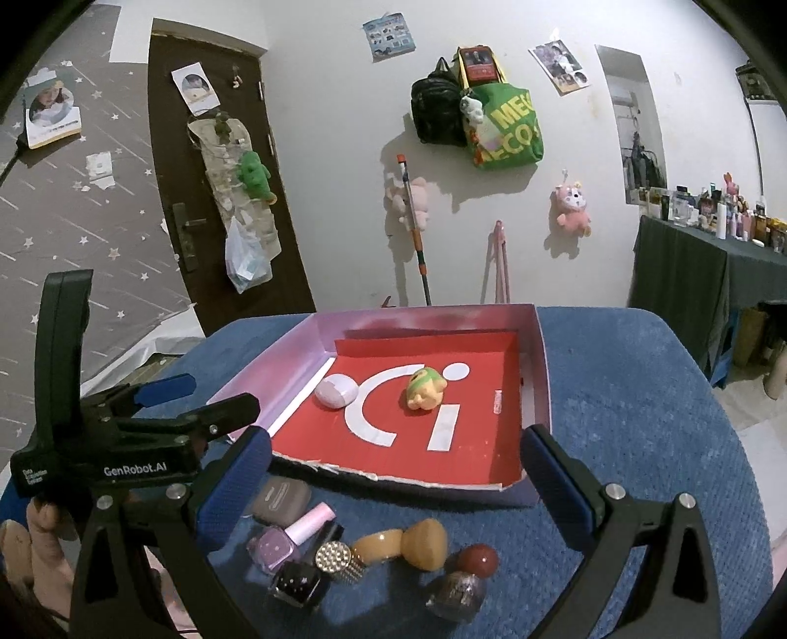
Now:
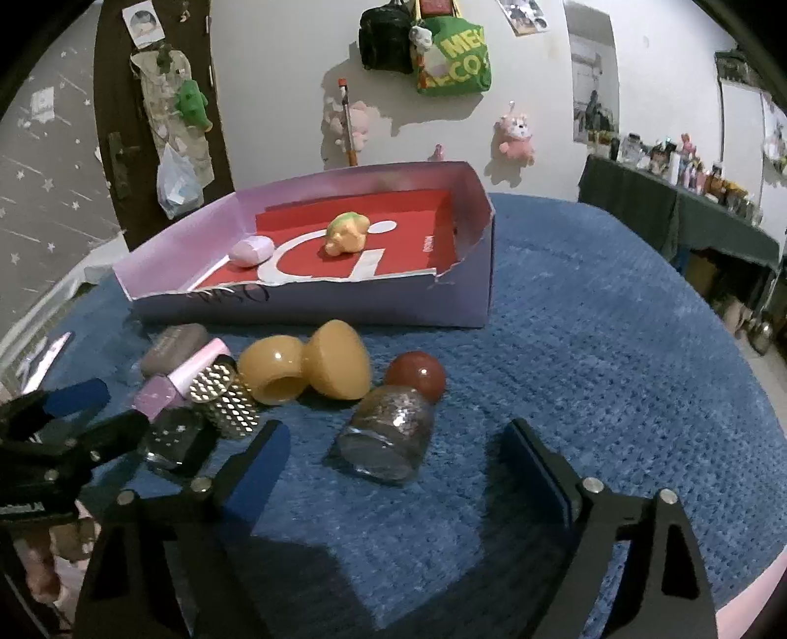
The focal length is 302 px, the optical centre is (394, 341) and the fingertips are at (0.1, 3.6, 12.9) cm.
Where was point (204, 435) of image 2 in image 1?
[322, 583]
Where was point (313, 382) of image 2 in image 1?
[407, 559]
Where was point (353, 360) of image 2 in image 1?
[439, 549]
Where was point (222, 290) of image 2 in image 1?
[326, 470]
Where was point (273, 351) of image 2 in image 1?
[379, 535]
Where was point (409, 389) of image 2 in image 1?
[472, 574]
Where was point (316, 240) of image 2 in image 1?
[395, 381]
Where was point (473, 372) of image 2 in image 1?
[519, 548]
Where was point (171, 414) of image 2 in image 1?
[293, 564]
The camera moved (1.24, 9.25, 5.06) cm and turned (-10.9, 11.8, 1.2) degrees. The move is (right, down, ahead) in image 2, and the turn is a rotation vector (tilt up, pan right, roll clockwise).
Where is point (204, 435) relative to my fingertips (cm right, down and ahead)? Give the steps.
In image 1: (322, 583)
Lens distortion: too large to triangulate
Depth by eye ≈ 11.9 cm
Right of the camera ≈ -9.1 cm
Down from the camera ≈ 4.5 cm
Offset = (right, down, depth) − fingertips = (-9.1, 4.5, 11.9) − (0.1, 3.6, 12.9) = (-9.2, 0.9, -1.0) cm
Between the fingers? no
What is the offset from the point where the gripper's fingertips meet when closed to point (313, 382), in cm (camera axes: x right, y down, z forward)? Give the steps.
In image 1: (407, 559)
Lens distortion: too large to triangulate
Depth by eye ≈ 13.2 cm
Right of the camera ≈ -3.7 cm
Down from the camera ≈ 1.9 cm
Offset = (right, down, depth) − fingertips = (-3.7, 1.9, 13.2) − (0.1, 3.6, 12.9) = (-3.8, -1.7, 0.3) cm
Between the fingers? maybe
